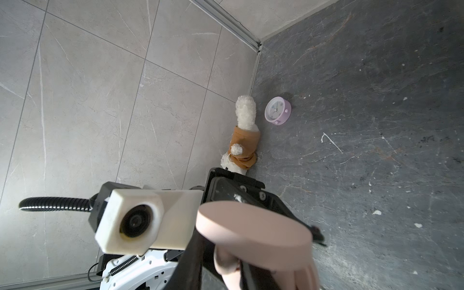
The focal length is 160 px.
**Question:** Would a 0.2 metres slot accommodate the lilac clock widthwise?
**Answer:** Yes.

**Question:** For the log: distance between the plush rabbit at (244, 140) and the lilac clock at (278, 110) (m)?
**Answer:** ~0.146 metres.

